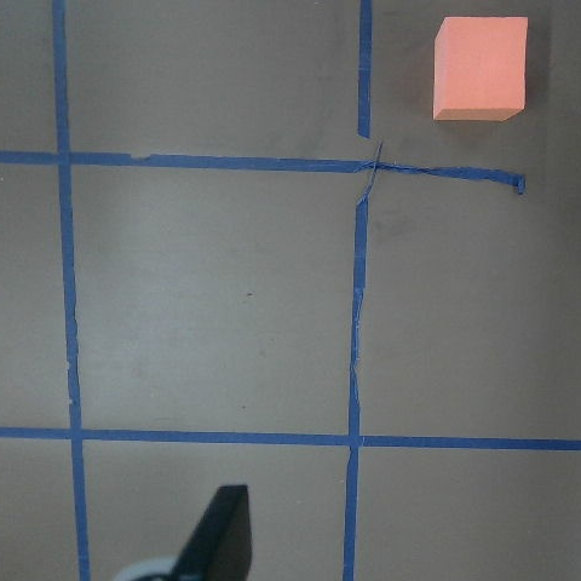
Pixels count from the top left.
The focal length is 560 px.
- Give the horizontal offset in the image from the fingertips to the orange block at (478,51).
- About 5.9 centimeters right, I think.
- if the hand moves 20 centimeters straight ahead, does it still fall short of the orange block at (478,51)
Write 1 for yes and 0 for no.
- 1
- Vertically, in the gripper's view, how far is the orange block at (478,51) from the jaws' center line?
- 20.3 centimeters up in the wrist view.
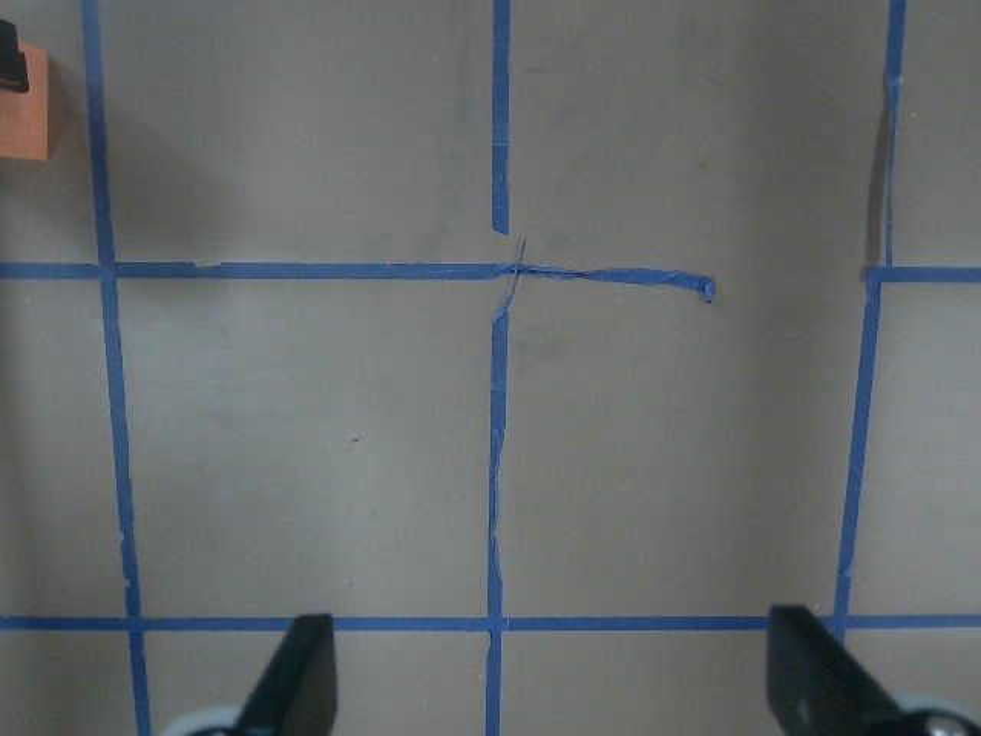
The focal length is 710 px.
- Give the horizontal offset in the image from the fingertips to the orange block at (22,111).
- About 28.5 centimeters left, I think.
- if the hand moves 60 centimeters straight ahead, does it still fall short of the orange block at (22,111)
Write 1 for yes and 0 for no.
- 0
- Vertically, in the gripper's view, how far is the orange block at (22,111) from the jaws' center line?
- 18.0 centimeters up in the wrist view.
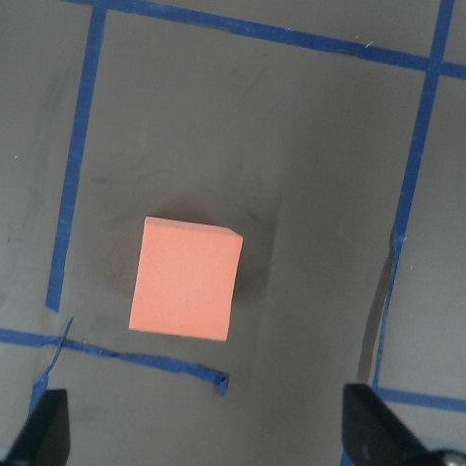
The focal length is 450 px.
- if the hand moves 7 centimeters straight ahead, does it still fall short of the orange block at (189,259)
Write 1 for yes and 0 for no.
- 1
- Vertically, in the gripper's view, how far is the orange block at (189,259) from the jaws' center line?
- 3.1 centimeters up in the wrist view.
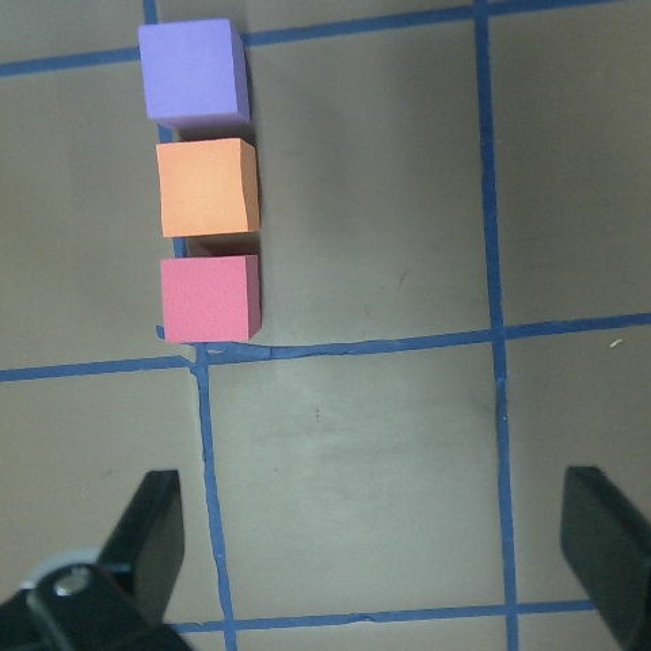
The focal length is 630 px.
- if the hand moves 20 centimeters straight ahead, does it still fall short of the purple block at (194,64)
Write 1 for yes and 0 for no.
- 1
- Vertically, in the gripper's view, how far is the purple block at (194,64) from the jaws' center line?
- 15.2 centimeters up in the wrist view.
